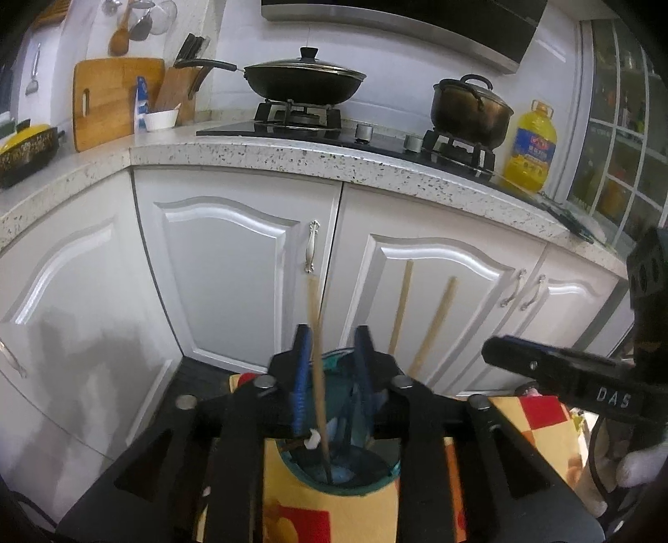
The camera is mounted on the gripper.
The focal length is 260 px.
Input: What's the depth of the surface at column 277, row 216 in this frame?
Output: 43.7cm.
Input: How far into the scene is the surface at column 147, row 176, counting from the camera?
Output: 40.3cm.
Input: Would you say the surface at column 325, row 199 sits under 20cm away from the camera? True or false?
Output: False.
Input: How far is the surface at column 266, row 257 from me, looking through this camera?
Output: 49.0cm.
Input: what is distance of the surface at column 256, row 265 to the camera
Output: 50.5cm.
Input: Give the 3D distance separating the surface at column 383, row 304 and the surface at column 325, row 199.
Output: 25.1cm.
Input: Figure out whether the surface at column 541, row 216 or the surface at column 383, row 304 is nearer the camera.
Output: The surface at column 541, row 216.
